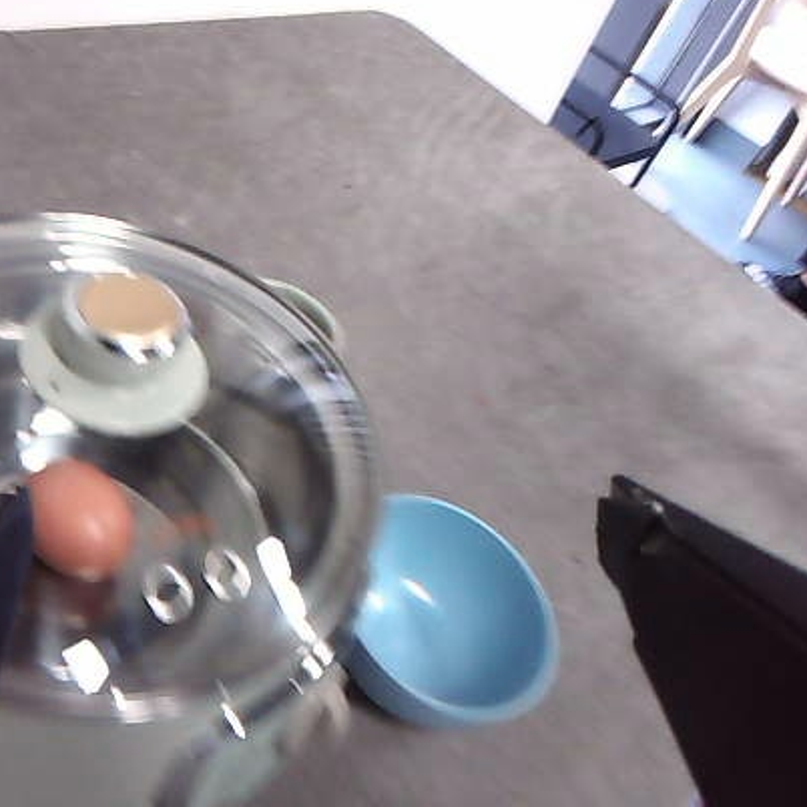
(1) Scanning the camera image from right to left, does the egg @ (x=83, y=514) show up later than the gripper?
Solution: Yes.
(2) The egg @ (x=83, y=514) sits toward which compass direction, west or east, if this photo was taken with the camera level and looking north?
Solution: West.
